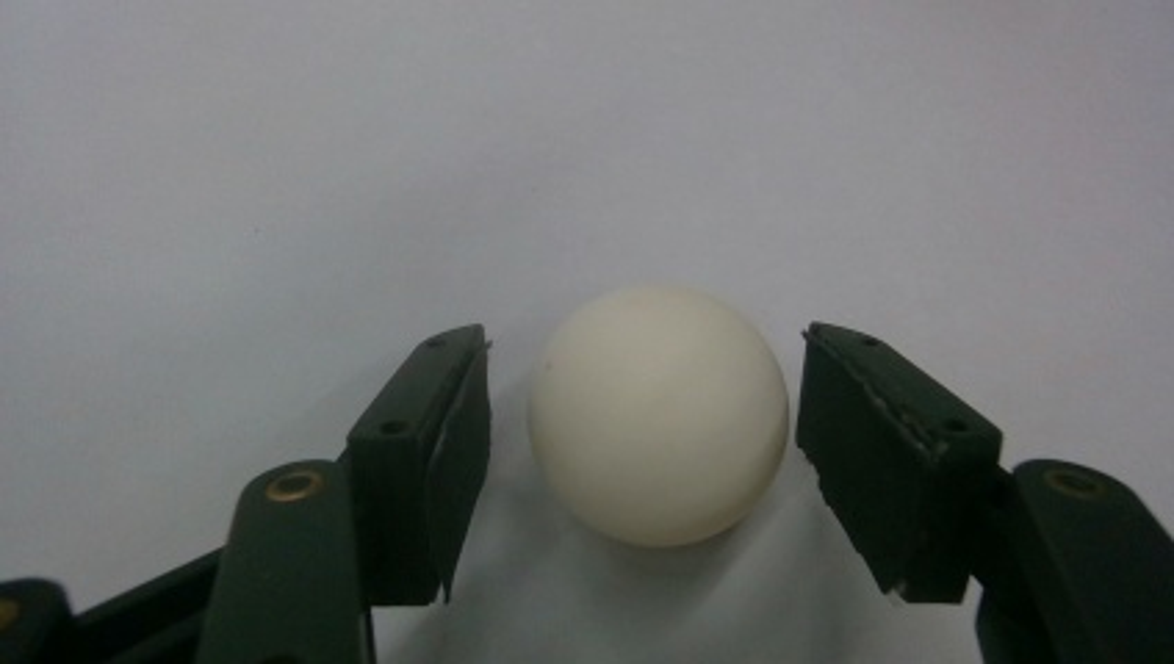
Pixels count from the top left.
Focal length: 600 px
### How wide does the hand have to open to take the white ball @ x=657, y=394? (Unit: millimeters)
34 mm.

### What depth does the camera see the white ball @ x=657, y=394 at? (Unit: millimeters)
79 mm.

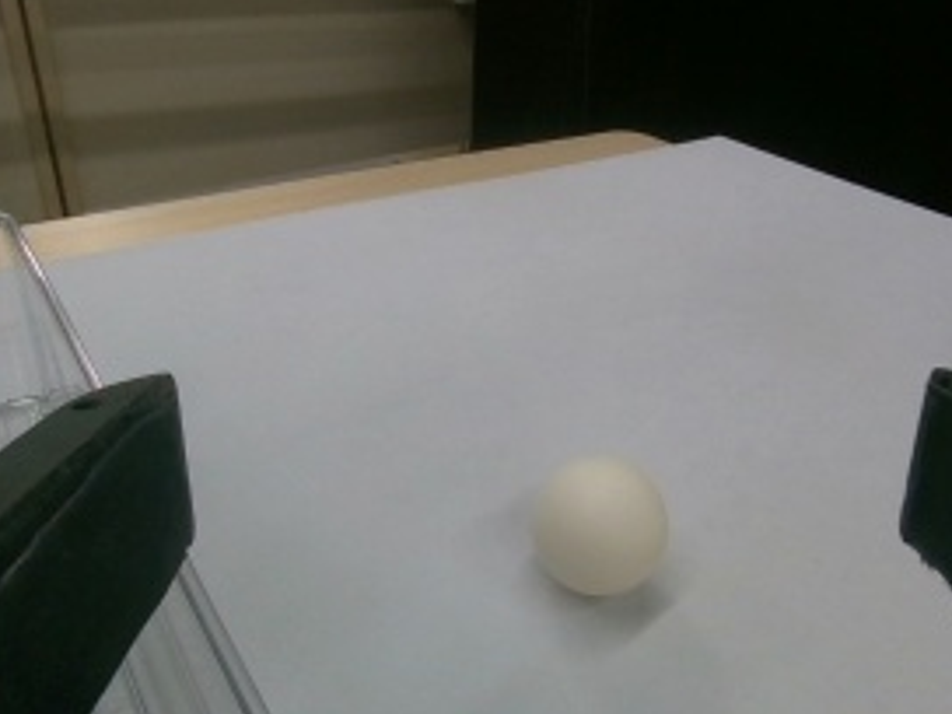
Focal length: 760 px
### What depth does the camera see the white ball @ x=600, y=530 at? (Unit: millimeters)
207 mm.

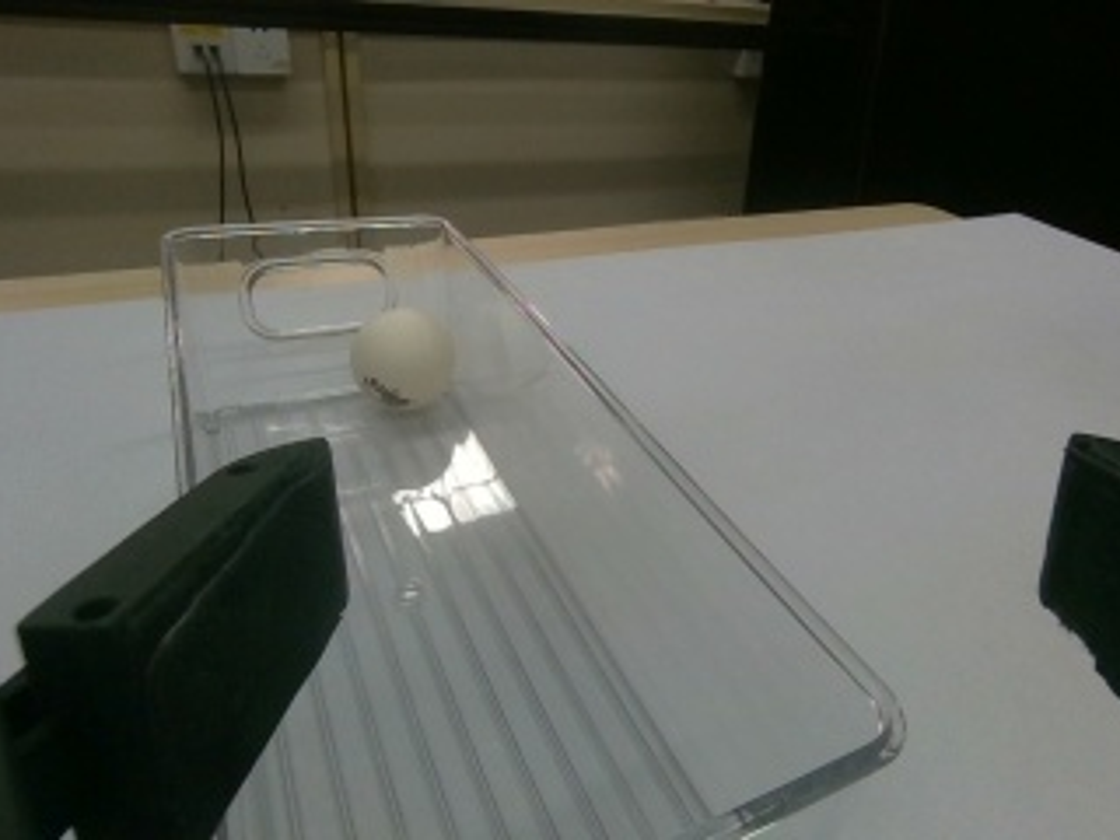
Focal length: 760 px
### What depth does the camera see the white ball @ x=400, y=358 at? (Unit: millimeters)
304 mm.

